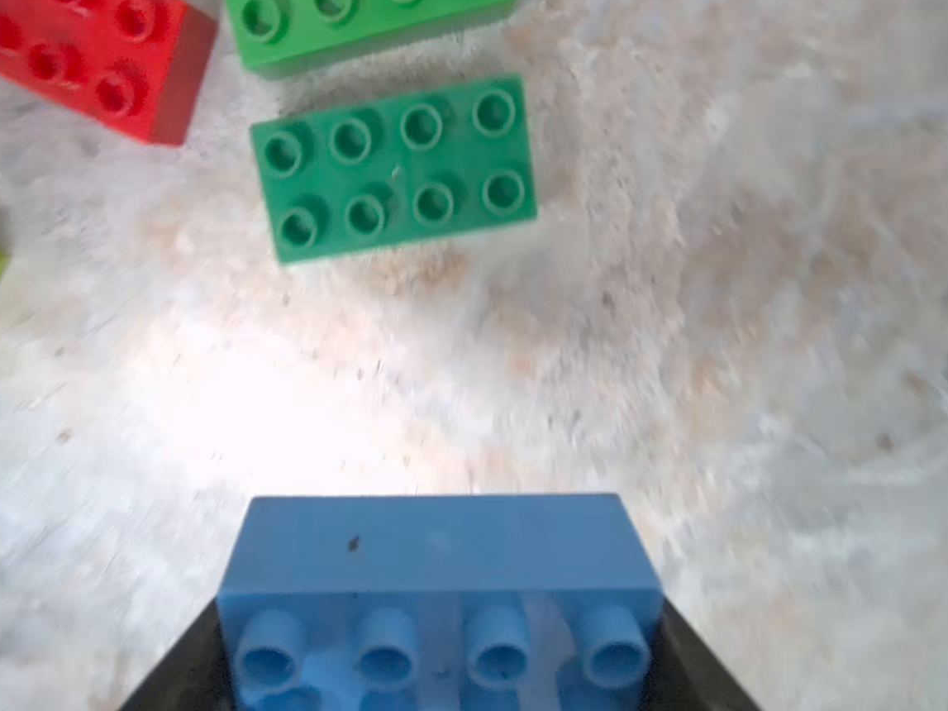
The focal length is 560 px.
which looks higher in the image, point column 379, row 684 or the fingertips The fingertips
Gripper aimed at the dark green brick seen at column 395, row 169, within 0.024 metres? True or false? False
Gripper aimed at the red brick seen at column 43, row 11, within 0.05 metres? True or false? False
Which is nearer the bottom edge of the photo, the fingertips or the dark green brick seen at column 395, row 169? The fingertips
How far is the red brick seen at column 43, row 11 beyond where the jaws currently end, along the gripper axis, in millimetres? About 90 millimetres
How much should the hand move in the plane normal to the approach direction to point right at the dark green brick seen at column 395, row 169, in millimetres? 10 millimetres left / 51 millimetres up
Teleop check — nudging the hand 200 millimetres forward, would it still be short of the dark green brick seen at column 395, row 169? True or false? False
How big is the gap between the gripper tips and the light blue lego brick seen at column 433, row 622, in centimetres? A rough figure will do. About 2 centimetres
